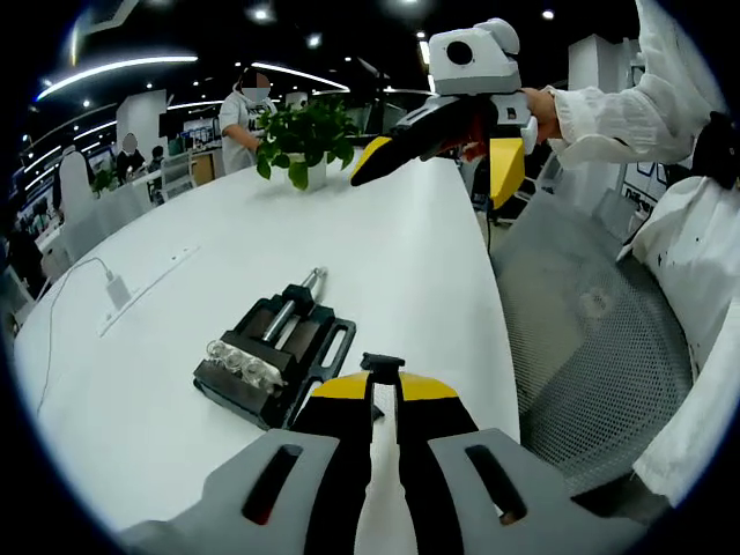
Prompt: The stopper seen at (382, 365) is how far from the camera? In millimeters, please. A rough figure will do. Number only.
Response: 120

Prompt: does the point at (204, 155) sit further than 2000 millimetres away from the lens
Answer yes or no.
Response: yes

Prompt: Please tell me the depth of the point at (295, 178) as seen from the camera. In millimeters, please. A rough figure will do. Number only.
Response: 662

